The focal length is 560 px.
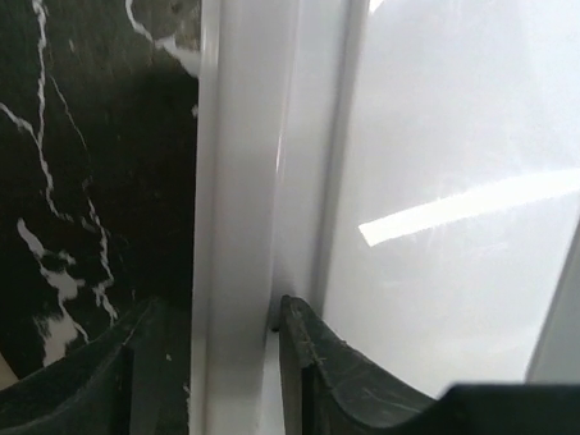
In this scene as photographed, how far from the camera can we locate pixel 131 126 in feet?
0.459

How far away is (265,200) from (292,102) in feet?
0.079

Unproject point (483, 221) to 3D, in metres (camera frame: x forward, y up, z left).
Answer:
(0.151, -0.001, -0.051)

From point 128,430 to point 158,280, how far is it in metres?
0.057

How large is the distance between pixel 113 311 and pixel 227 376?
39 millimetres

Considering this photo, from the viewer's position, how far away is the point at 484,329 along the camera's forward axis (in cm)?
16.3

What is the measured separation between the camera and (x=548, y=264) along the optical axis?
156 mm

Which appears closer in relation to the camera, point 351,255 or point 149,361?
point 149,361

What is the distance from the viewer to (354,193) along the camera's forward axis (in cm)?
14.5

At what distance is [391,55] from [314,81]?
0.019 meters

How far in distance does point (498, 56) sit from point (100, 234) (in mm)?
111

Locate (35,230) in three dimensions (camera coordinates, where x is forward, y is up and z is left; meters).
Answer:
(0.149, -0.004, 0.071)

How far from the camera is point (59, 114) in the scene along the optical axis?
13.8cm

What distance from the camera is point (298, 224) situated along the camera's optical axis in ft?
0.480

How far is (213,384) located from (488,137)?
0.099 meters

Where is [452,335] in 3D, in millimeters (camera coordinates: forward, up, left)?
(163, -35, -47)

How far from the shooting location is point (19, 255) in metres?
0.151

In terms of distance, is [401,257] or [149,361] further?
[401,257]

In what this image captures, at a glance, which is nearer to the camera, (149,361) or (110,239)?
(149,361)

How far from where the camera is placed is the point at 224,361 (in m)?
0.154

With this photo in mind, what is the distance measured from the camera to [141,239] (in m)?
0.151
